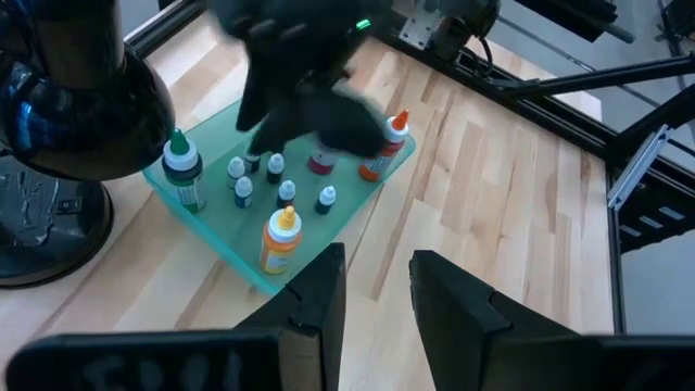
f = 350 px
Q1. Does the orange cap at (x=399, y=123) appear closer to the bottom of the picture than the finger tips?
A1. no

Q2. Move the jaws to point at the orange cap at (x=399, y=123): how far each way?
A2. 4.2 cm to the right / 0.1 cm up

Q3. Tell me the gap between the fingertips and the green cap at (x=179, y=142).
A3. 25.4 cm

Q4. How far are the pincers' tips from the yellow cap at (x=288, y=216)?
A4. 19.5 cm

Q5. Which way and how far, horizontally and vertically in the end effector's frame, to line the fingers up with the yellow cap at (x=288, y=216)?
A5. 6.3 cm to the left / 5.9 cm down

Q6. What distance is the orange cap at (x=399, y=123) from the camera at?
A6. 38.9 cm

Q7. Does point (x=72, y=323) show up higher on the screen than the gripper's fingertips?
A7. no

